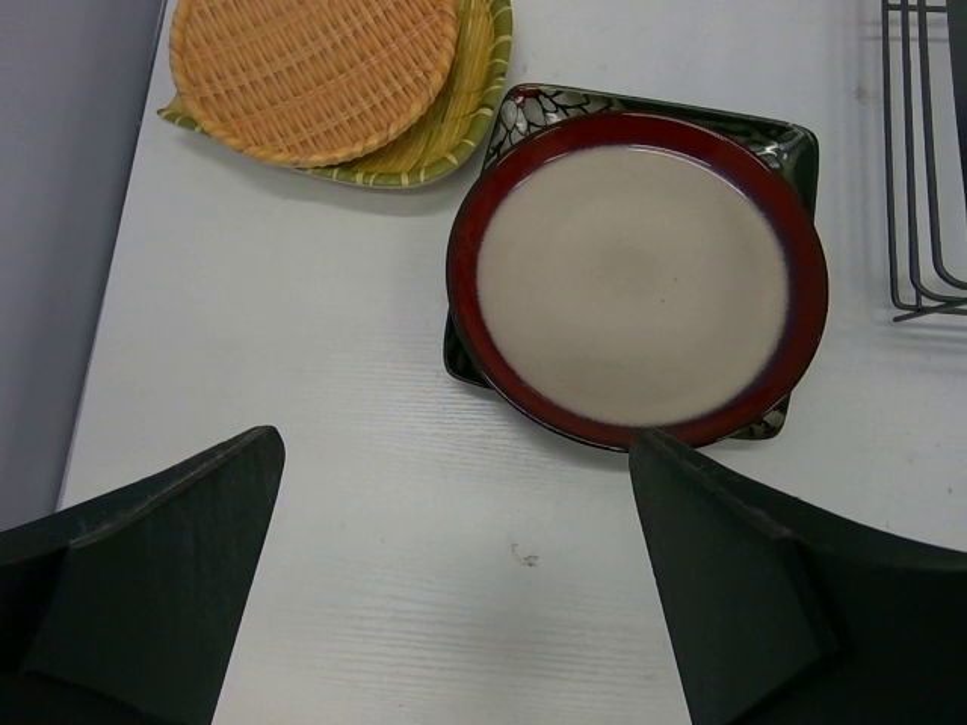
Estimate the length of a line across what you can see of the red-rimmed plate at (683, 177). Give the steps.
Physical span: about 20.0 cm
Opposite edges: (447, 281), (827, 281)
Span in the image = 827 - 447 = 380 px
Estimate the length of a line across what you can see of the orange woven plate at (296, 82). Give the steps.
Physical span: about 16.4 cm
Opposite edges: (176, 83), (441, 83)
Span in the image = 441 - 176 = 265 px
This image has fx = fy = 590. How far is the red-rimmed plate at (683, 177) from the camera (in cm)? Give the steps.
Distance = focal length * physical span / span in the image = 590 * 20.0 / 380 = 31.1 cm
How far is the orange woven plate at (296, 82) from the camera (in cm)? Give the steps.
Distance = focal length * physical span / span in the image = 590 * 16.4 / 265 = 36.5 cm
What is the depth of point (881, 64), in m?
0.369
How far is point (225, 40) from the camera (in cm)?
36.9
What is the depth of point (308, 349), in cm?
36.5
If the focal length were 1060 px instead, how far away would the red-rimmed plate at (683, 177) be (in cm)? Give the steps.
Distance = focal length * physical span / span in the image = 1060 * 20.0 / 380 = 55.8 cm
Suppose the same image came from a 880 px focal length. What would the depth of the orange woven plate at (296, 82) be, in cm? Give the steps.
Distance = focal length * physical span / span in the image = 880 * 16.4 / 265 = 54.5 cm
